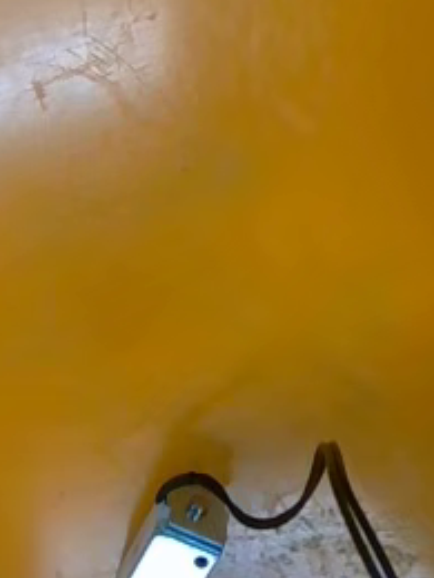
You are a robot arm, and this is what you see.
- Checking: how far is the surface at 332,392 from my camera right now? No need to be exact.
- Roughly 0.13 metres.
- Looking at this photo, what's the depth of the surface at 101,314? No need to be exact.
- Roughly 0.13 metres.
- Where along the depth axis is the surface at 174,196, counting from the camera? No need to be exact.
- Roughly 0.12 metres.
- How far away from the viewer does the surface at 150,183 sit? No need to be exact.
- Roughly 0.12 metres.
